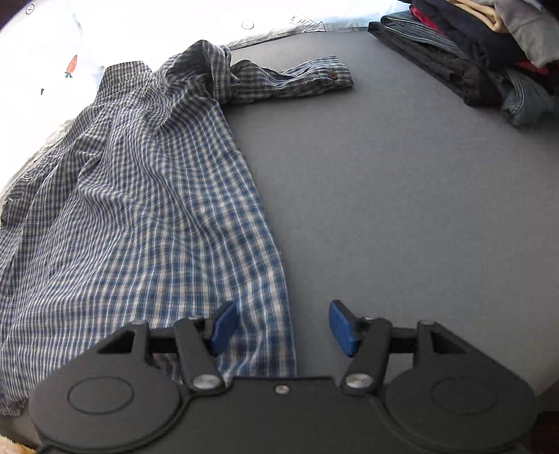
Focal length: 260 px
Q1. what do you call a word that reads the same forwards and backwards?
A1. a word like that is called a palindrome.

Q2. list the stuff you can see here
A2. there's a blue and white checked garment, a stack of folded clothes, a grey surface, some white printed material at the back and a black gripper with blue tips.

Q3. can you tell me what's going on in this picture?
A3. a checked garment is spread out on a grey surface in front of a two-fingered gripper, with a pile of dark clothes at the far right.

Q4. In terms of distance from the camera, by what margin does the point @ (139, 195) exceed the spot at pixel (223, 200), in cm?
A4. 3.6cm

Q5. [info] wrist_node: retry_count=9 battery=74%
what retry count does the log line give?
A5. the log line gives a retry count of 9.

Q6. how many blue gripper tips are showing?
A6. two

